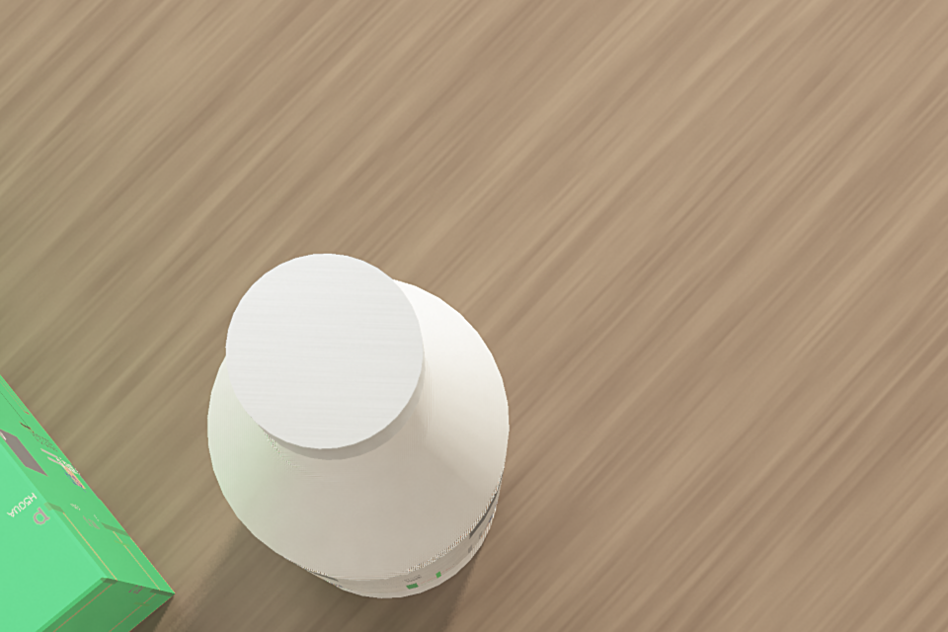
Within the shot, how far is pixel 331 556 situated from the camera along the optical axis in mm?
375

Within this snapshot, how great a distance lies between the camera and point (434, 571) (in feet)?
1.450

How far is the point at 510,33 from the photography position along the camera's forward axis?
0.546 meters

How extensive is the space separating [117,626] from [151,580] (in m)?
0.015

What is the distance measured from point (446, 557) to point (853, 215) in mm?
180

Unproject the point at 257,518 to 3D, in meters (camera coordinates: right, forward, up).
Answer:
(-0.042, 0.377, -0.039)

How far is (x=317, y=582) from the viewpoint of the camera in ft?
1.704

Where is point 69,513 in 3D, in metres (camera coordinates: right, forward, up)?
(-0.092, 0.442, -0.045)

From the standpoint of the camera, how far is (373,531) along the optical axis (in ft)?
1.198

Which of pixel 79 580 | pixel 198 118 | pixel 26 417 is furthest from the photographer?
pixel 198 118

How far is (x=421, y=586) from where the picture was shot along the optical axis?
48.4cm

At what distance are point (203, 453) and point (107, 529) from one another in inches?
1.85

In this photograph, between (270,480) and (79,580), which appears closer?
(270,480)

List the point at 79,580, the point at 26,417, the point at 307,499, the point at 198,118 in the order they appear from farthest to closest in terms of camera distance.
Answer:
the point at 198,118, the point at 26,417, the point at 79,580, the point at 307,499

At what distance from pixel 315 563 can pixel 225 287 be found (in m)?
0.167

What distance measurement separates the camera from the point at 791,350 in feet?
1.741

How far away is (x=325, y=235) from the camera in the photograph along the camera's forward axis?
1.758 feet

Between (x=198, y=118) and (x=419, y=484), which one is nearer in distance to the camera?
(x=419, y=484)

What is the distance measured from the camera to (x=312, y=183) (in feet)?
1.766

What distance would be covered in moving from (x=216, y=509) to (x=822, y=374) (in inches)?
6.59

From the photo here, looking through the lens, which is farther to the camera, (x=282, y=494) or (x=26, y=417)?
(x=26, y=417)

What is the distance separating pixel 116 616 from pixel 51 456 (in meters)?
0.046

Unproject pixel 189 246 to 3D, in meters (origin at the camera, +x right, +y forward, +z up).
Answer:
(-0.078, 0.535, 0.019)
